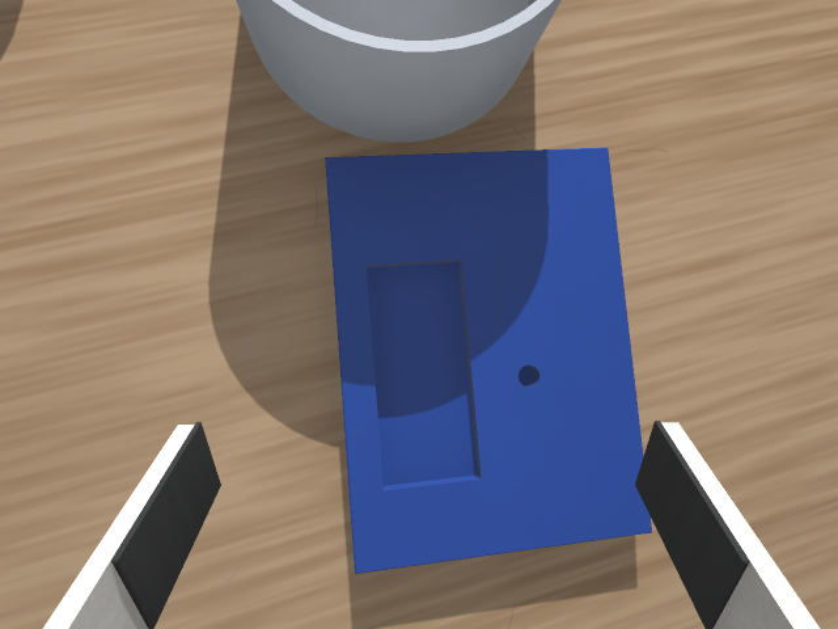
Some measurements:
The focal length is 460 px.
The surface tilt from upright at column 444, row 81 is 1°.
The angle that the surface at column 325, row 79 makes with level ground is 89°.
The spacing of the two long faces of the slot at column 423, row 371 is 3.1 cm.
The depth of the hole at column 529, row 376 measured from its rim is 0.6 cm.
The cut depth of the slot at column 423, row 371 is 0.5 cm.
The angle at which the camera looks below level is 82°.
